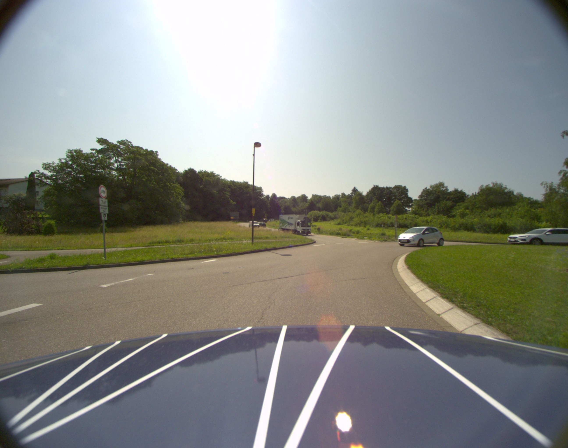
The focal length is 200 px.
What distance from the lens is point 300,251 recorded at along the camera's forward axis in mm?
13097

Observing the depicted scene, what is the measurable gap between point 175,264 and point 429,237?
16385mm

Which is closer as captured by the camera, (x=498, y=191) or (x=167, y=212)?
(x=167, y=212)

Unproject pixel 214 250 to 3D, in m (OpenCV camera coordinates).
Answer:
(-4.12, 1.41, 11.61)

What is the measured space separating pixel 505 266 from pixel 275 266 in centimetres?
785

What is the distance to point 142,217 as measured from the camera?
154ft

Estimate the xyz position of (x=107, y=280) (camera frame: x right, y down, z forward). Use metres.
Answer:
(-5.67, 1.74, 6.34)

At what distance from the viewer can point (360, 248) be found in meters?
14.6

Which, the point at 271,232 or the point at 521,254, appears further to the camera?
the point at 271,232

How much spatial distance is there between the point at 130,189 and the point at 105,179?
634cm

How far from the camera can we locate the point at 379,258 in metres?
9.74

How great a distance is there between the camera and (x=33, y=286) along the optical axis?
19.3 feet

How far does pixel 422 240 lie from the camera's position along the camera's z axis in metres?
14.3

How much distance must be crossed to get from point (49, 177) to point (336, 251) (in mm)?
53735

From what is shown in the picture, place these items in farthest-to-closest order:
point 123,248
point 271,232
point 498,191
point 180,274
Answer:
point 498,191, point 271,232, point 123,248, point 180,274

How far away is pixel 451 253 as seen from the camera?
9940mm

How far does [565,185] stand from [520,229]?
734 cm

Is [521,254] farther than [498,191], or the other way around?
[498,191]

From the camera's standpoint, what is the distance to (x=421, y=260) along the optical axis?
304 inches

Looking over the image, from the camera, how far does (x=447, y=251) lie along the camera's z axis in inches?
420

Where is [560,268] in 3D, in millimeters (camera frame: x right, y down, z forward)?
(8009, 1241, 5809)

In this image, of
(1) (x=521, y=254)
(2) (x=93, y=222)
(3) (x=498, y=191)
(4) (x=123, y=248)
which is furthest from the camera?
(3) (x=498, y=191)

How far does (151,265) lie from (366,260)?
9.53 m
